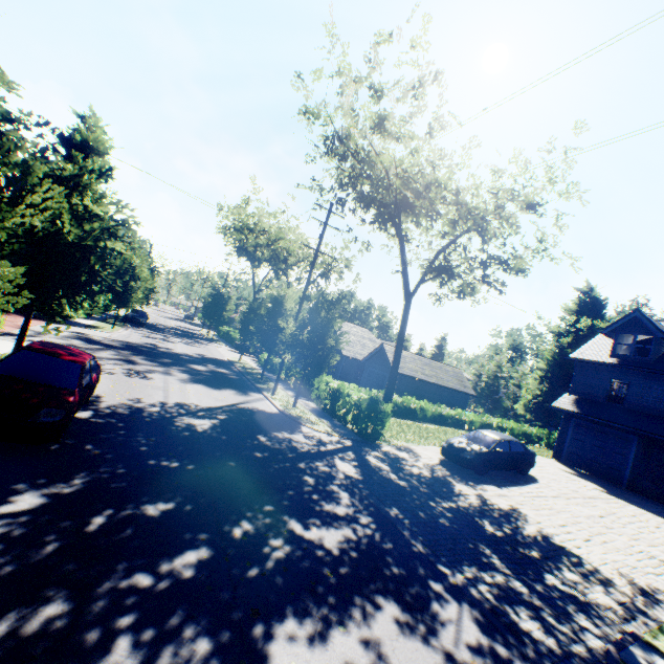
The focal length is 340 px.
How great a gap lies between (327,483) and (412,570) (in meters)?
3.49

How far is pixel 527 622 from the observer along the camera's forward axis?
6019 millimetres

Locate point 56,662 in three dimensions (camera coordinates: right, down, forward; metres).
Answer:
(-2.73, 3.27, 3.30)

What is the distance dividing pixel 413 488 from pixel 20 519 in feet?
32.8

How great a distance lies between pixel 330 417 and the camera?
18.5 meters

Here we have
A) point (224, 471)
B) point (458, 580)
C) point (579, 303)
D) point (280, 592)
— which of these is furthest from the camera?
point (579, 303)

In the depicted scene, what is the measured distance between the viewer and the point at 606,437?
20.2 meters

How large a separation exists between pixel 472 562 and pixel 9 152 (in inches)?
460

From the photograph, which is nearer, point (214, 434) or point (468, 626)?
point (468, 626)

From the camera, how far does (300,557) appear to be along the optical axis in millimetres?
5973

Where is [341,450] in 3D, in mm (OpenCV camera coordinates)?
(381, 4678, 13093)

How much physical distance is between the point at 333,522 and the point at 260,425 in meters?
6.39

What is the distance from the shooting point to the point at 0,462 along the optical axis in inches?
243

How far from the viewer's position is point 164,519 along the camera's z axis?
591 centimetres

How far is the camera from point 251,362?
1307 inches

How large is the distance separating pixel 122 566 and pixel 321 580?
9.88 ft

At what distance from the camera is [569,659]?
5.42 meters

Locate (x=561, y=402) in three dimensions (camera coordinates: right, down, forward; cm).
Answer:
(1516, 471, 2206)

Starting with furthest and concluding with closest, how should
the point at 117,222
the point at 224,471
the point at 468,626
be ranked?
the point at 117,222 > the point at 224,471 > the point at 468,626

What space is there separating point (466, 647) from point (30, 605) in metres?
5.83

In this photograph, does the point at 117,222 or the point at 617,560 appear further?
the point at 117,222

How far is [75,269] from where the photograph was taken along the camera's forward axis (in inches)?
400

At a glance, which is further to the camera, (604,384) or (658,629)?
(604,384)
